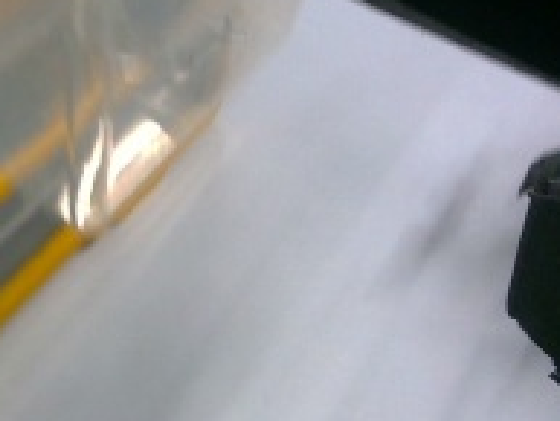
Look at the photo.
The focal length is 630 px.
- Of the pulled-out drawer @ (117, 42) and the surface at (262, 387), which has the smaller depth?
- The pulled-out drawer @ (117, 42) is closer.
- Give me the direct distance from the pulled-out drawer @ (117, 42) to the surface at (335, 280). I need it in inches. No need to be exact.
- It comes to 13in.
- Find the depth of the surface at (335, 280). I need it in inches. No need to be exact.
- That's 17in.
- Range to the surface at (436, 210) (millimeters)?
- About 480mm.
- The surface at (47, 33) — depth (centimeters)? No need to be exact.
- It's 11cm away.
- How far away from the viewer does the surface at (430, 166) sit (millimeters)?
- Approximately 505mm.
